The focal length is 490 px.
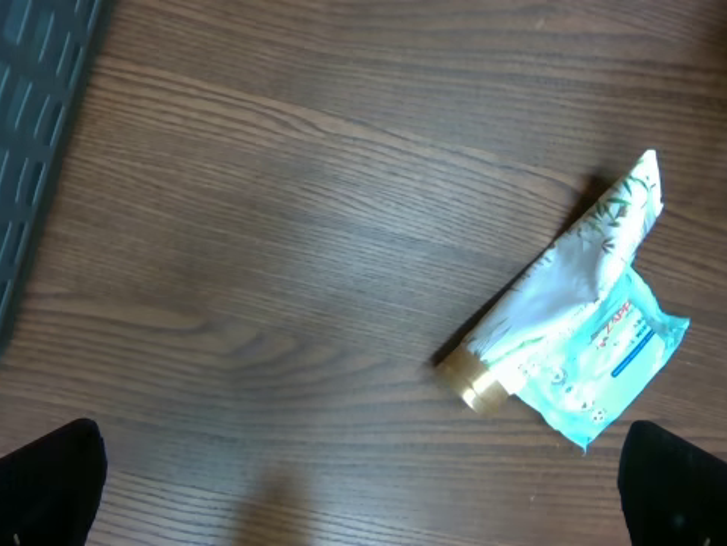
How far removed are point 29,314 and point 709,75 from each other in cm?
53.2

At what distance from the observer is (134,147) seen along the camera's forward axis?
33.5 cm

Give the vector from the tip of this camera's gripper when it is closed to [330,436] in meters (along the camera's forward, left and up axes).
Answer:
(0.263, 0.021, -0.085)

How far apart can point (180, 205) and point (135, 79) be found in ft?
0.298

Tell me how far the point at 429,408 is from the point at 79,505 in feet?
0.993

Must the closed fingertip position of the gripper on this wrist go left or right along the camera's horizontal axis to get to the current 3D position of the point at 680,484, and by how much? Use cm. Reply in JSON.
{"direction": "right", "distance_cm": 5.1}

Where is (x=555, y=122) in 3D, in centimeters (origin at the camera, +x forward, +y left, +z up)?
(36.9, -14.3, 11.3)

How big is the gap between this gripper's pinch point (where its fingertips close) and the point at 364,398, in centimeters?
27.1

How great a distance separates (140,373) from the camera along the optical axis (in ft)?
1.122

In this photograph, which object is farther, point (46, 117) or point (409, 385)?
point (409, 385)

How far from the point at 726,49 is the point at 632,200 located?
0.174m

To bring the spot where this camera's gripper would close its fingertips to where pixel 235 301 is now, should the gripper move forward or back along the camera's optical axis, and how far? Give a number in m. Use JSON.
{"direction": "forward", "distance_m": 0.252}

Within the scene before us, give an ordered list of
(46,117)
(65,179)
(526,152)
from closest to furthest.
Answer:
(46,117), (65,179), (526,152)

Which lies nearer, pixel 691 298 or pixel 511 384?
pixel 511 384

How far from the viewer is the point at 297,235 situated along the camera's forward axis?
0.350m

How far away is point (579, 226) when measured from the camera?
356 mm

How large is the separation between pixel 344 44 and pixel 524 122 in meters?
0.143

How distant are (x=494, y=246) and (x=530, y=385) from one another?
0.339 feet

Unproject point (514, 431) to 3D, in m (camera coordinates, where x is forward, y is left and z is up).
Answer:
(0.374, -0.114, -0.120)

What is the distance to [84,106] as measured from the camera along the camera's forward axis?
33.0 cm

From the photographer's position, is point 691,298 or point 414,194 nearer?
point 414,194

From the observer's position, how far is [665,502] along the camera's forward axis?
0.254 ft

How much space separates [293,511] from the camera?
0.358 m

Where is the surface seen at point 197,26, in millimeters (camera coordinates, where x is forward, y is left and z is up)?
(337, 115, 170)

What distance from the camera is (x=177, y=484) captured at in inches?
13.69

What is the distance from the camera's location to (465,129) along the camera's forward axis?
361 mm

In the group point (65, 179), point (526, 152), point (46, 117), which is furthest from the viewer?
point (526, 152)
